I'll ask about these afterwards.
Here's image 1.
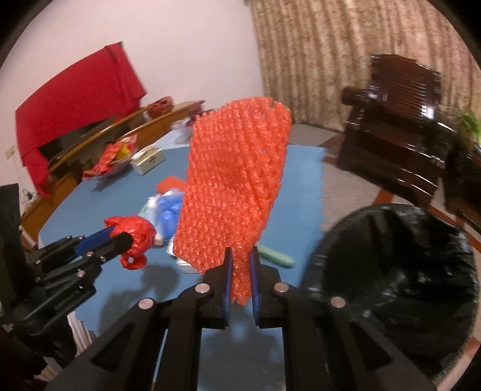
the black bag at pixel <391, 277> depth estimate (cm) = 28
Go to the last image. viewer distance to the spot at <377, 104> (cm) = 110
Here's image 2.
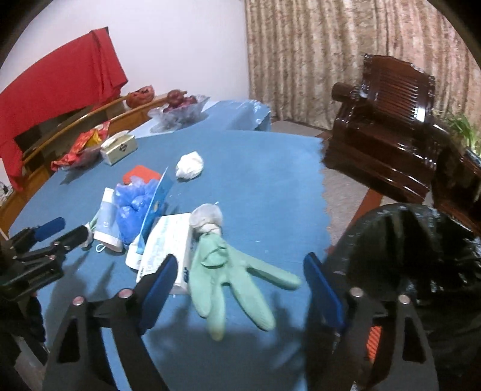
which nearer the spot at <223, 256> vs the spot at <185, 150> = spot at <223, 256>
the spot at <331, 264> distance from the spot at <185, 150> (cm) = 44
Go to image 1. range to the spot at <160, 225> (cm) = 32
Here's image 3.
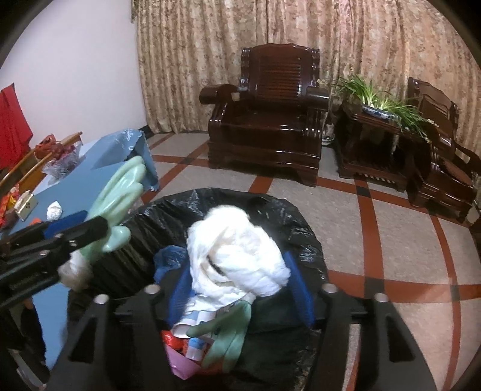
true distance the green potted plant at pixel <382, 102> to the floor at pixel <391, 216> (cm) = 82
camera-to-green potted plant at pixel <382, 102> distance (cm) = 88
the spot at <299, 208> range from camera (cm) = 103
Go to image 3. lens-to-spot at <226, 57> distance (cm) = 150
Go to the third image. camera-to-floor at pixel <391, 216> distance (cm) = 91
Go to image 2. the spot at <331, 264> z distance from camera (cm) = 17
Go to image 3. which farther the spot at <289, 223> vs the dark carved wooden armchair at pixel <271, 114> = dark carved wooden armchair at pixel <271, 114>
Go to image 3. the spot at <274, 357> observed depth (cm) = 14
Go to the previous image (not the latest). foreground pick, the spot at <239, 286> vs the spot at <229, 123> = spot at <239, 286>
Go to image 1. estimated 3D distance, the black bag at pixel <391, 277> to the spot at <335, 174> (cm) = 110
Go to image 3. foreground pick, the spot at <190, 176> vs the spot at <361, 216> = spot at <361, 216>
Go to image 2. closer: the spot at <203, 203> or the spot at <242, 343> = spot at <242, 343>
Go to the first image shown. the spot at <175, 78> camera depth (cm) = 152
